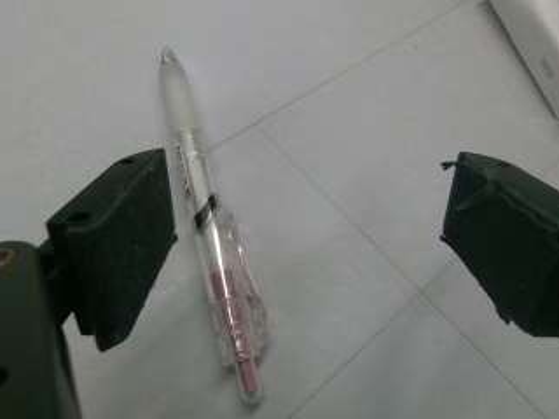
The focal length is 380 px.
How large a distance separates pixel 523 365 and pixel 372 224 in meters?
0.06

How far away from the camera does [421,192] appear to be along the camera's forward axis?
145mm

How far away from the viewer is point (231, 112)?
0.16 meters

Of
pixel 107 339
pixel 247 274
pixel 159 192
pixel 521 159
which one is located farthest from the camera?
pixel 521 159

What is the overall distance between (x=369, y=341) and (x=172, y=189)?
8.8 cm

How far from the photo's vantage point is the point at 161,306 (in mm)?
121

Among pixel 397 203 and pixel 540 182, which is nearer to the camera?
pixel 540 182

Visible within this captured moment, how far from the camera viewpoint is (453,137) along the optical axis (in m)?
0.16

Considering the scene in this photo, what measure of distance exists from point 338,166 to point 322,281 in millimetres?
48

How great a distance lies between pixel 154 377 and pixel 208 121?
0.325 feet

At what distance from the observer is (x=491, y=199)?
0.268 ft

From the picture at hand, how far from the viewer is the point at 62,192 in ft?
0.45

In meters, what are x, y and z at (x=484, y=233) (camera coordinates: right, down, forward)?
(0.047, 0.005, 0.085)

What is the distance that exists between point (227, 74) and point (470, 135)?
0.361 ft

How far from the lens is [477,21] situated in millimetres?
196

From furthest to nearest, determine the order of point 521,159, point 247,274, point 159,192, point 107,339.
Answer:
1. point 521,159
2. point 247,274
3. point 159,192
4. point 107,339

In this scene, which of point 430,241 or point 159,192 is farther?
point 430,241

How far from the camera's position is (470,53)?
7.27 inches

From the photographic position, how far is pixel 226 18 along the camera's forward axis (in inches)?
7.53

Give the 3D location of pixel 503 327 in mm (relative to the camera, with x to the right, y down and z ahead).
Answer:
(73, 39, 122)

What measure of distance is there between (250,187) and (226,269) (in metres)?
0.04

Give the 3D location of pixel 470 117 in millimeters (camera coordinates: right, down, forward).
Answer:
(84, -40, 165)

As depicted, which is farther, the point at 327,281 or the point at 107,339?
the point at 327,281
